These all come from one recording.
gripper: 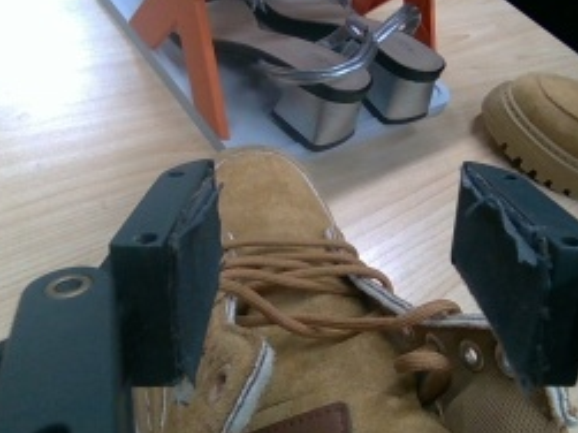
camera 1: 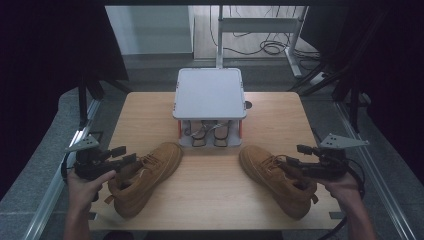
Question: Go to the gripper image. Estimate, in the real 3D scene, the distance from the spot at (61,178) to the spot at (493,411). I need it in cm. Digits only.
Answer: 27.0

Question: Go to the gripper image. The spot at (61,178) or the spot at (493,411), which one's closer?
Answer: spot at (493,411)

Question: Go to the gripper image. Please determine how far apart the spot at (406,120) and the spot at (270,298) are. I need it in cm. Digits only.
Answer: 26.5

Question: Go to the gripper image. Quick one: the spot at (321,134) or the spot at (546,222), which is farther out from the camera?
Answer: spot at (321,134)

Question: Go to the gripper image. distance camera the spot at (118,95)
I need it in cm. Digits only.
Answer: 36.3

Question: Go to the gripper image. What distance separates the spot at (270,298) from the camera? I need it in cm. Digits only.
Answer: 19.0

